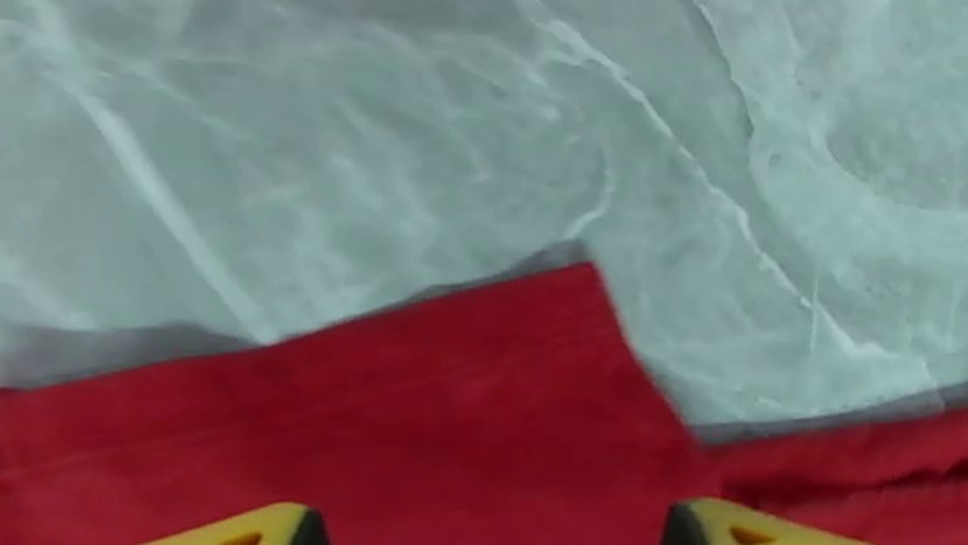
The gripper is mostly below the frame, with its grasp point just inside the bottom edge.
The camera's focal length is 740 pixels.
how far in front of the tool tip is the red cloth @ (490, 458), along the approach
0.086 meters more.
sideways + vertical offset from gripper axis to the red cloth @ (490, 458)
Shift 0.004 meters left and 0.084 meters down.
